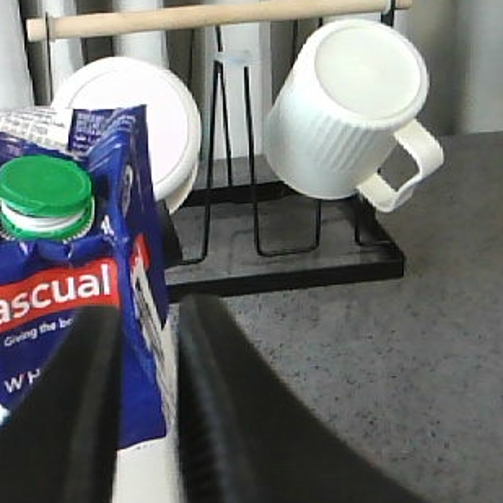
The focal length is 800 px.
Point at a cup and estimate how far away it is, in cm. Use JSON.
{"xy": [352, 96], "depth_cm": 44.6}
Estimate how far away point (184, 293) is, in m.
0.51
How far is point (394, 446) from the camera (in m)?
0.40
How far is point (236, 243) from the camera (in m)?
0.56
